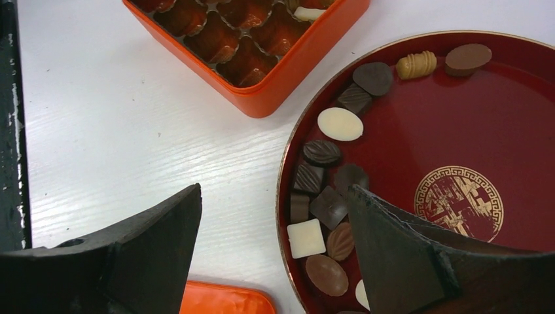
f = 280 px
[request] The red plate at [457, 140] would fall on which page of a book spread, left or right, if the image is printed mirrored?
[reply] left
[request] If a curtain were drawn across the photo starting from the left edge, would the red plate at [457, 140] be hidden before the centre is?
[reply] no
